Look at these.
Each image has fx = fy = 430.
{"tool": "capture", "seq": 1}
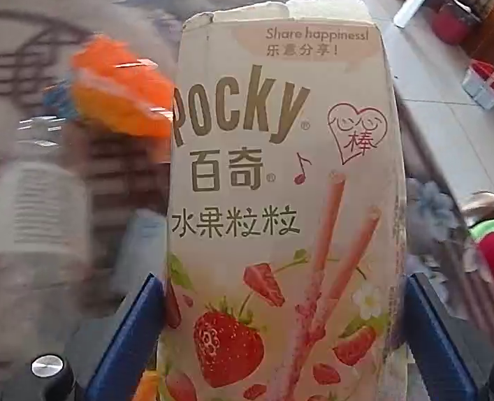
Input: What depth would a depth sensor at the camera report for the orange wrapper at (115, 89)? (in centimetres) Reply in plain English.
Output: That's 25.7 cm.
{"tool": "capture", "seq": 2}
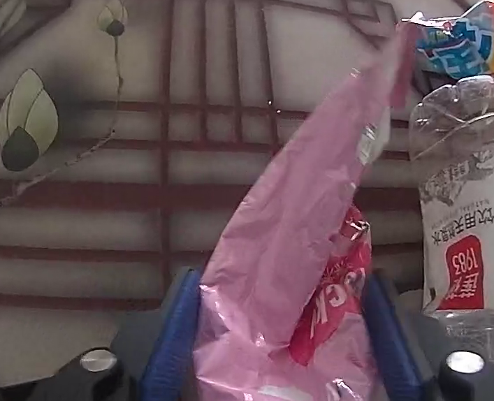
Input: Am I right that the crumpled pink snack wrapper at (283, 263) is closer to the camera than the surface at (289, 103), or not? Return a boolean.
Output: true
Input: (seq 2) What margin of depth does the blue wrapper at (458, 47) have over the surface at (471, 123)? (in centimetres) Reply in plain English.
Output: Roughly 4.5 cm farther from the camera.
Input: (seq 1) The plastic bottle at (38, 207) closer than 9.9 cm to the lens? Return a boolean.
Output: false
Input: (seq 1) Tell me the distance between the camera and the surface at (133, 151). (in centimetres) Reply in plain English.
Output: The surface at (133, 151) sits about 31.0 cm away.
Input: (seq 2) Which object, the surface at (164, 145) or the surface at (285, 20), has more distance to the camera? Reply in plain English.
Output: That's the surface at (285, 20).
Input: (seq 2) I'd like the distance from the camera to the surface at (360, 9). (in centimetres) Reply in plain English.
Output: Maybe 20.9 cm.
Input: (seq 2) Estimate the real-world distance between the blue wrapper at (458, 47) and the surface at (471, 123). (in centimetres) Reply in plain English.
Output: Roughly 6.8 cm in a straight line.
